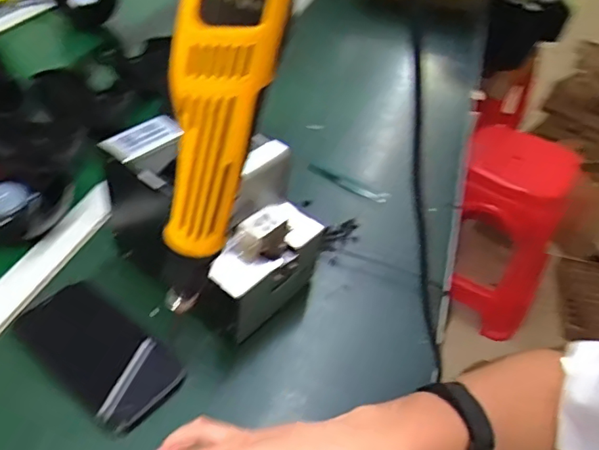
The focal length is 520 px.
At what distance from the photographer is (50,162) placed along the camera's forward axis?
571mm

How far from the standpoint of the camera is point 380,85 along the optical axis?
114.7 cm

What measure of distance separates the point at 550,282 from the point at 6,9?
1.498 m

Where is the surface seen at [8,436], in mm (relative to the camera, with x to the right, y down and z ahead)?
(-264, 191, 472)

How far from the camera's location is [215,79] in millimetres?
225

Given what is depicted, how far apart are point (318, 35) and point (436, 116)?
0.335 m

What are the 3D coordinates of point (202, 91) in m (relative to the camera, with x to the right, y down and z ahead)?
(-0.043, -0.059, 0.230)

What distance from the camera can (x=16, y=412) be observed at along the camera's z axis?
0.481 metres

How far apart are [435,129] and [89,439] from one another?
3.362ft

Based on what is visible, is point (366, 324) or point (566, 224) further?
point (566, 224)

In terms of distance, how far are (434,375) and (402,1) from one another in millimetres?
966

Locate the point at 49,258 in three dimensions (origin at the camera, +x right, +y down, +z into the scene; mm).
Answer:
(-257, 34, 536)

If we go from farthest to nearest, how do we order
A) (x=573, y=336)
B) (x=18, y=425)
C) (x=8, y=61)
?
(x=573, y=336)
(x=8, y=61)
(x=18, y=425)

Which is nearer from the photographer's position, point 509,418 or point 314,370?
point 509,418

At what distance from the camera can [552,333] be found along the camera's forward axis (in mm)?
1435

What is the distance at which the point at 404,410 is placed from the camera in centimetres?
36.3

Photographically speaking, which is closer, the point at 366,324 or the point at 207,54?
the point at 207,54

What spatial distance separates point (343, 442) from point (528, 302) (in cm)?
131.9

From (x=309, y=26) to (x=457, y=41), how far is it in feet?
1.906

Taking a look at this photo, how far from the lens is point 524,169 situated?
1.499 meters

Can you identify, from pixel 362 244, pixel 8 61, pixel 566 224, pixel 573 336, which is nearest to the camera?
pixel 362 244

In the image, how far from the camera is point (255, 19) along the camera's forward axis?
0.686 feet

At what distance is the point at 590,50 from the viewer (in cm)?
178.5
